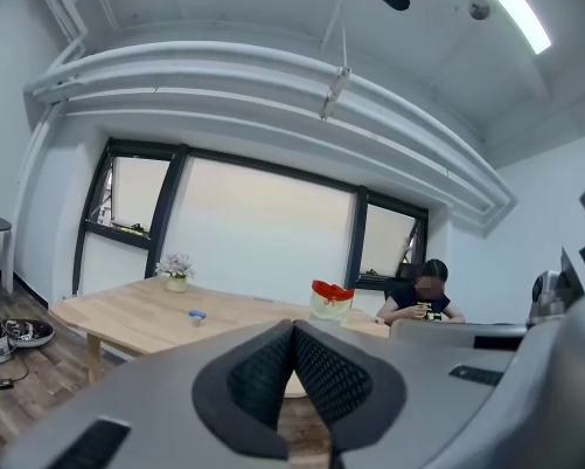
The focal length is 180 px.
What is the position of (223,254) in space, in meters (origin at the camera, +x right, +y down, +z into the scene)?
(-0.549, 0.161, 1.344)

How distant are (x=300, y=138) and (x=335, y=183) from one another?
0.53 metres

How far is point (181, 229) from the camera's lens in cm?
129.2

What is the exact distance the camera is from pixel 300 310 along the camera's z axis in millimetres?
963

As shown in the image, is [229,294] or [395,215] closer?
[229,294]

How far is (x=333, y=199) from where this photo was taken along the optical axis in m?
1.57

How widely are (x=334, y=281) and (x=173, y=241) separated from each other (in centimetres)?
140.8

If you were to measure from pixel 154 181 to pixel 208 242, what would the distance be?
78.1 cm

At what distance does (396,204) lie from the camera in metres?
1.64

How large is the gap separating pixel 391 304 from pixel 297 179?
1.24m

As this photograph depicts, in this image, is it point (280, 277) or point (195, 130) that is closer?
point (195, 130)

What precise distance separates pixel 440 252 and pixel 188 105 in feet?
8.58

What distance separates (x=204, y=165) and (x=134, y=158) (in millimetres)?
753

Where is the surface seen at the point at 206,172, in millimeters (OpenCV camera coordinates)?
(-742, -531, 1368)

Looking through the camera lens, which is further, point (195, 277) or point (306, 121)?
point (195, 277)

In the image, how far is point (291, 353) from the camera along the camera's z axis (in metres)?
0.10

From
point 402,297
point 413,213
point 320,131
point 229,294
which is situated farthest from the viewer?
point 413,213

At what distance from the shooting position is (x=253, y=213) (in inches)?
55.96

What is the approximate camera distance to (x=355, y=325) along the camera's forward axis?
2.714 ft

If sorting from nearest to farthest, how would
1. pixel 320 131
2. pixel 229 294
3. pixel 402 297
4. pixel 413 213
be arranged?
1. pixel 229 294
2. pixel 402 297
3. pixel 320 131
4. pixel 413 213

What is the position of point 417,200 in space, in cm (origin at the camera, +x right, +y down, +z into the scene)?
(127.3, -33.7, 156.3)

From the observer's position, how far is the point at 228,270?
1.34 metres

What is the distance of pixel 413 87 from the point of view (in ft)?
4.65
